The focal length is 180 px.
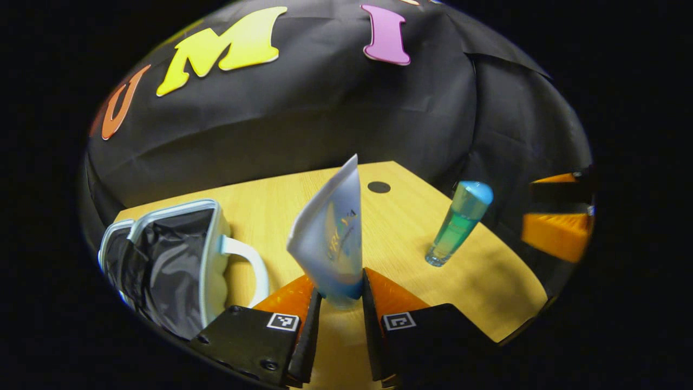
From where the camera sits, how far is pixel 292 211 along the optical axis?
312 mm

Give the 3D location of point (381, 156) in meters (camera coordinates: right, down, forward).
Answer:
(0.105, -0.134, 0.476)

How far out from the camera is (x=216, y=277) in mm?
128

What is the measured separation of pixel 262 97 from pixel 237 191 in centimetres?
25.9

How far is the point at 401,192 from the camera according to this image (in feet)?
1.219

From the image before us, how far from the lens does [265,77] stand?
254 mm

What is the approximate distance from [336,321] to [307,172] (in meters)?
0.389

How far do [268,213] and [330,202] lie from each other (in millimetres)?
269

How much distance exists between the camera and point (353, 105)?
36.3 centimetres

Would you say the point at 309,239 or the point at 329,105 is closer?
the point at 309,239

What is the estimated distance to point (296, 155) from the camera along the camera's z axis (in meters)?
0.403

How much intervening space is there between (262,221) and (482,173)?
723 millimetres

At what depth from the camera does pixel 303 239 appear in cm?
6.7

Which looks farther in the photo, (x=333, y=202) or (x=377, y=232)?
(x=377, y=232)

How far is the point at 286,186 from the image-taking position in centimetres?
38.4

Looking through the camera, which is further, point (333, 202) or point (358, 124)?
point (358, 124)

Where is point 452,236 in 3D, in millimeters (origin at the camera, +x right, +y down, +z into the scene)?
(122, 51, 164)
